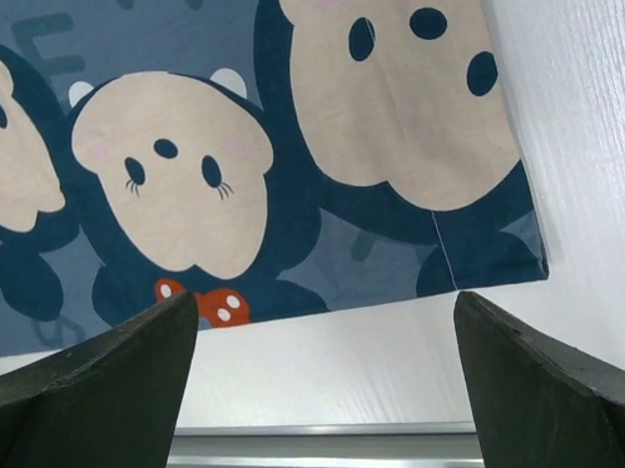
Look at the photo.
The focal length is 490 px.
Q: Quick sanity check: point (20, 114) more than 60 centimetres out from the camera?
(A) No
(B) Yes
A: (A)
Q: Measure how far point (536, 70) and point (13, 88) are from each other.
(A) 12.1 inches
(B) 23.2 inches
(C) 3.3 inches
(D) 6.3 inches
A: (A)
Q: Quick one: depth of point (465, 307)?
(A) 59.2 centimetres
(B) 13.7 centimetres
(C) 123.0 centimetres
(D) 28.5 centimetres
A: (B)
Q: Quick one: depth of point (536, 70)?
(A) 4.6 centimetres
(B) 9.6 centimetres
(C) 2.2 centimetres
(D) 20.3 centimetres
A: (D)
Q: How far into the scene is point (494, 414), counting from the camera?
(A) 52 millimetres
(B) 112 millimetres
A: (B)
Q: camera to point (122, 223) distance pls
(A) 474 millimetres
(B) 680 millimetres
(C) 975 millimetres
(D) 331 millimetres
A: (D)
